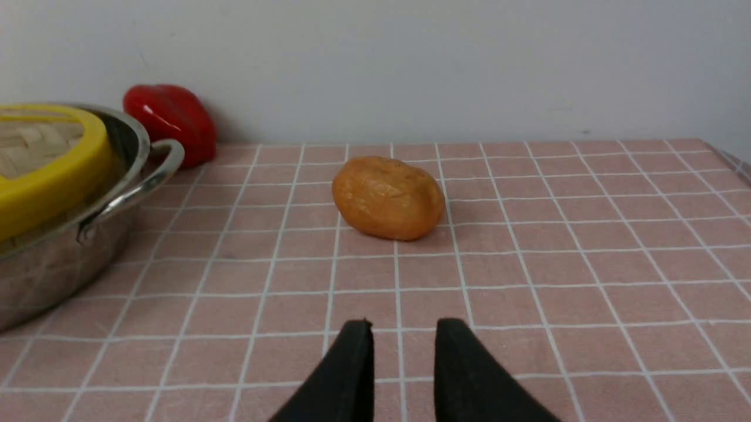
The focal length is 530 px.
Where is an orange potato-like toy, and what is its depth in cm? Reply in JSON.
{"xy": [389, 201], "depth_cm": 40.6}
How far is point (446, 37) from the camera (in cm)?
52.9
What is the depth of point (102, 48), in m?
0.55
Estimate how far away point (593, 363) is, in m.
0.32
